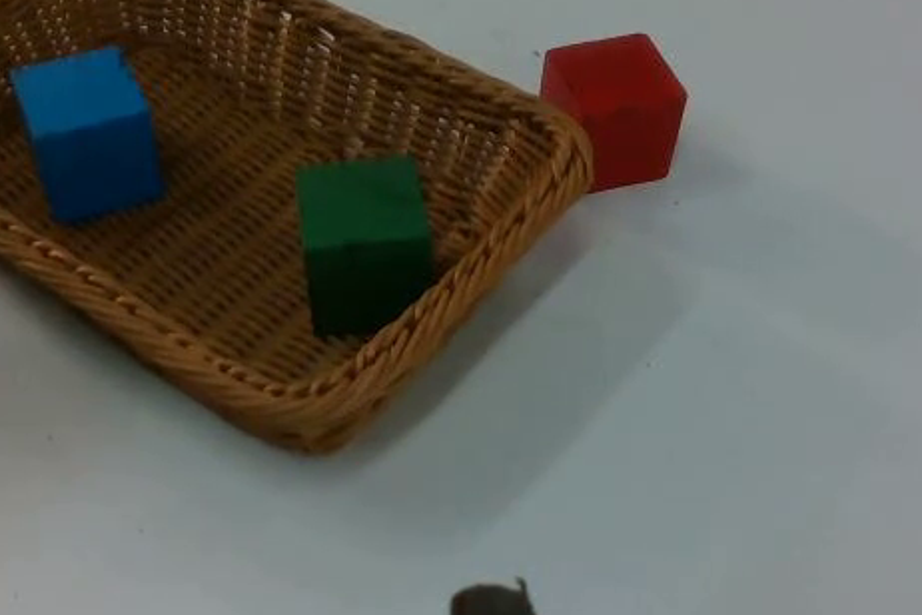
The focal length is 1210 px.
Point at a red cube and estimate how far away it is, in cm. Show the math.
Position in the image: (617, 106)
Edge pixels: (603, 40), (632, 185)
Span in pixels = √((632 - 603)² + (185 - 40)²) = 148 px
Physical span ≈ 6.7 cm
Depth = focal length × physical span / span in pixels = 1210 × 6.7 / 148 = 54.8 cm
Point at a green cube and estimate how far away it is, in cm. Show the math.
Position in the image: (364, 240)
Edge pixels: (303, 254), (432, 240)
Span in pixels = √((432 - 303)² + (254 - 240)²) = 130 px
Physical span ≈ 4.9 cm
Depth = focal length × physical span / span in pixels = 1210 × 4.9 / 130 = 45.6 cm
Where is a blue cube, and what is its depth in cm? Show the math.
Position in the image: (84, 130)
Edge pixels: (69, 56), (114, 210)
Span in pixels = √((114 - 69)² + (210 - 56)²) = 160 px
Physical span ≈ 6.8 cm
Depth = focal length × physical span / span in pixels = 1210 × 6.8 / 160 = 51.4 cm
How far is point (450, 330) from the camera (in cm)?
46.5
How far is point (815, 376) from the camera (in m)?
0.489
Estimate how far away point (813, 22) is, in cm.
64.7
